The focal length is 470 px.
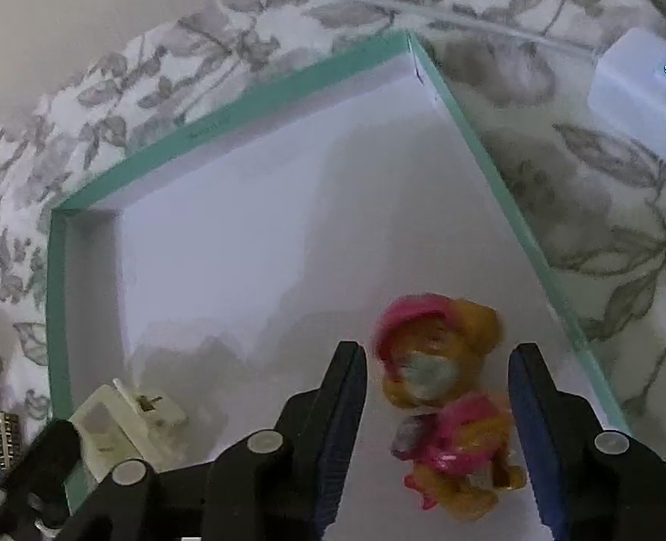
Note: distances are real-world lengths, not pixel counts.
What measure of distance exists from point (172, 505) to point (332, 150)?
0.602 ft

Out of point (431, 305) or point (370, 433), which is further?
point (370, 433)

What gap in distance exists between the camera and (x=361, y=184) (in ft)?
0.696

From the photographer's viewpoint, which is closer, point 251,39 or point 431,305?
point 431,305

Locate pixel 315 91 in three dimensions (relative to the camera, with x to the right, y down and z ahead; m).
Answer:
(-0.011, -0.090, 0.226)

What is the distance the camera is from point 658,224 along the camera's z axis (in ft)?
0.541

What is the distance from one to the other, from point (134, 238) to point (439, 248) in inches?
6.55

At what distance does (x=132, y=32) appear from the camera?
339 millimetres

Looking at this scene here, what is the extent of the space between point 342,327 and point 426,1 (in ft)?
0.674

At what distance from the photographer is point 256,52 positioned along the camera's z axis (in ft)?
0.910

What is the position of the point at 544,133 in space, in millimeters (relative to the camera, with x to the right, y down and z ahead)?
(98, -65, 197)

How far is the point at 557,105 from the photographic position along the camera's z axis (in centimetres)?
20.0

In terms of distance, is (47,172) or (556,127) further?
(47,172)

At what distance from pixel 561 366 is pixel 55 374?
0.231 metres

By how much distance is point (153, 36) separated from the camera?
326 mm

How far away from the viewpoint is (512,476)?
0.451 feet

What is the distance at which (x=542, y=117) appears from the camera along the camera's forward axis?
200 mm

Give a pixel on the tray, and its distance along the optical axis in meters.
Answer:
(243,229), 0.224 meters
